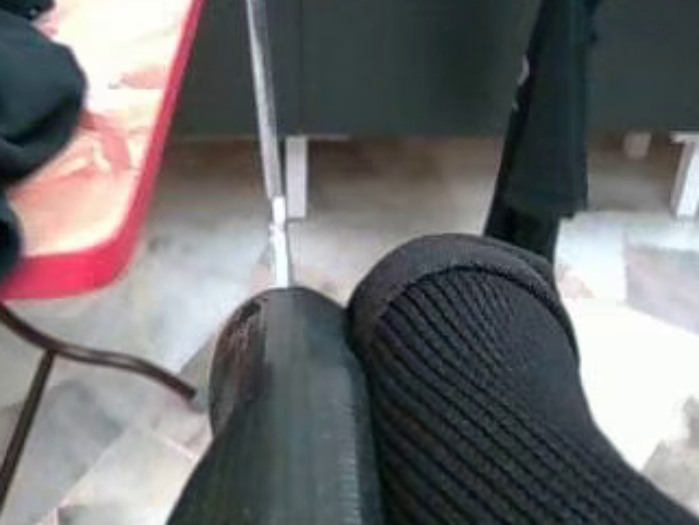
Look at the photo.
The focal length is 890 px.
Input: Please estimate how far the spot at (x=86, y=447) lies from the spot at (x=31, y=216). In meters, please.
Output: In the real scene, the spot at (x=86, y=447) and the spot at (x=31, y=216) are separated by 0.928 m, point to point.
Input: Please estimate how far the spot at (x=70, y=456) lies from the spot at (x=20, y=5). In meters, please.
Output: In the real scene, the spot at (x=70, y=456) and the spot at (x=20, y=5) are separated by 0.814 m, point to point.
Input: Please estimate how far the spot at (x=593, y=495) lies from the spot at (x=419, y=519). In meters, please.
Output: In the real scene, the spot at (x=593, y=495) and the spot at (x=419, y=519) are separated by 0.013 m, point to point.
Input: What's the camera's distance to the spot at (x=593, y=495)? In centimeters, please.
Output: The range from the camera to the spot at (x=593, y=495) is 6.5 cm.
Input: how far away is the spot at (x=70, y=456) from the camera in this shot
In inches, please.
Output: Along the camera's viewing axis, the spot at (x=70, y=456) is 44.8 in out.
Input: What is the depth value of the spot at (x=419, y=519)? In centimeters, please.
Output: The spot at (x=419, y=519) is at a depth of 6.6 cm.
